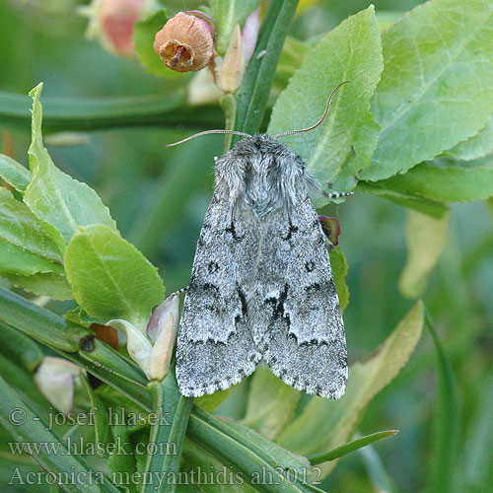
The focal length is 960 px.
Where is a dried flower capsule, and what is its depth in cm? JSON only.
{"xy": [184, 42], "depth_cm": 7.0}
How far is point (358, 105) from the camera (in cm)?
7.2
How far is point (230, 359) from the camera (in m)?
0.081
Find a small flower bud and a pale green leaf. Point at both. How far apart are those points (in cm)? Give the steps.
Small flower bud: at (163, 335), depth ≈ 6.7 cm
Pale green leaf: at (347, 105), depth ≈ 7.3 cm
Difference across the image ≈ 2.2 cm
Depth difference = 7.3 − 6.7 = 0.6 cm
Total distance = √(difference across the image² + depth difference²) = √(2.2² + 0.6²) = 2.3 cm
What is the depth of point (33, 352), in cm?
7.6
